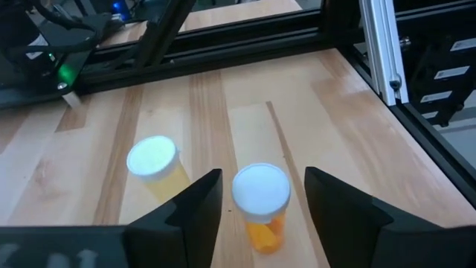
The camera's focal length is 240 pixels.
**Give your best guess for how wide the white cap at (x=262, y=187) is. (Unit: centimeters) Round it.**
Looks like 3 cm.

